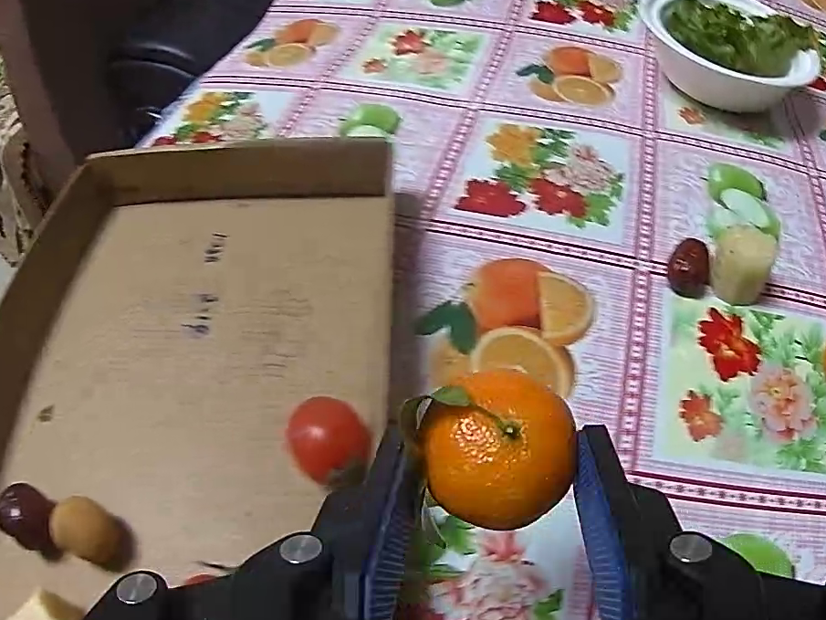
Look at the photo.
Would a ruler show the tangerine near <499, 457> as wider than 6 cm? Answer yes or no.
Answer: No.
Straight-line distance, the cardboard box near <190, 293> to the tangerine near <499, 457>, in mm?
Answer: Approximately 228 mm.
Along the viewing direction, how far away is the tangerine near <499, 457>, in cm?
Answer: Approximately 10.5 cm.
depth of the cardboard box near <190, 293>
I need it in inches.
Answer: Approximately 10.4 in.
